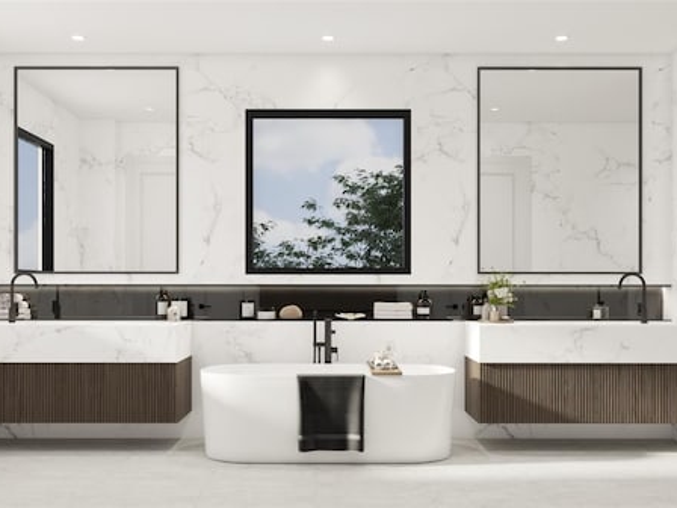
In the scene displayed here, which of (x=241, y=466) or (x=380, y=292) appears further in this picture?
(x=380, y=292)

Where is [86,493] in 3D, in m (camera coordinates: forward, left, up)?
(4.71, 1.30, -1.24)

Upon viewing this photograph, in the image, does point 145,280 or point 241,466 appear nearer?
point 241,466

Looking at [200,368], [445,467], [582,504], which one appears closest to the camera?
[582,504]

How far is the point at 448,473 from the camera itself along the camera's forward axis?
5144 millimetres

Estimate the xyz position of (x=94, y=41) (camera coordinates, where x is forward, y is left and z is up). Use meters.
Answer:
(6.05, 1.62, 1.41)

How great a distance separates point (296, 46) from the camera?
20.2ft

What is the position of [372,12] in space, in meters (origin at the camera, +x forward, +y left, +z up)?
(5.44, -0.20, 1.44)

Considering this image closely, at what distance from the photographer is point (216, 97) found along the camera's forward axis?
638 centimetres

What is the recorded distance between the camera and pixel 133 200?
636cm

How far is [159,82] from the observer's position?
20.9 feet

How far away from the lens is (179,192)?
637 centimetres

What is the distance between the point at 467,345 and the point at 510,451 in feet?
2.49

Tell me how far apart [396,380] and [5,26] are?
328cm

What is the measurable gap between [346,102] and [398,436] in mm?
2387

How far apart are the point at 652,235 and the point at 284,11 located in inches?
118

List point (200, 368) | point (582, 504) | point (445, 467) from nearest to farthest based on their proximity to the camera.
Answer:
point (582, 504) < point (445, 467) < point (200, 368)

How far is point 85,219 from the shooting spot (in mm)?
6356

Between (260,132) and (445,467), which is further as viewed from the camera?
(260,132)

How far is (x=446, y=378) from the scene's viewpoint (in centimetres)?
544

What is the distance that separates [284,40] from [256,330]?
196 centimetres

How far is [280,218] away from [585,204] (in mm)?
2136

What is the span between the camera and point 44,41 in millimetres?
6068
